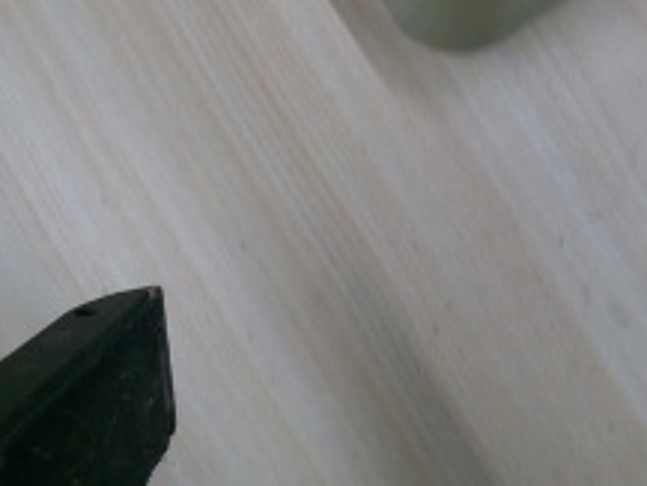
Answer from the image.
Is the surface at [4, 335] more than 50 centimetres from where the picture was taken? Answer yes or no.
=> No.
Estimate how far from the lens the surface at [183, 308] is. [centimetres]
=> 18.2 centimetres.
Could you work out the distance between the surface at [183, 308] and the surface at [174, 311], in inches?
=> 0.1 inches.
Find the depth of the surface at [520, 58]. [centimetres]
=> 18.4 centimetres.
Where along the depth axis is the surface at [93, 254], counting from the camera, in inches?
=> 7.3 inches.
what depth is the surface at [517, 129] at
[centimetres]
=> 18.1 centimetres.
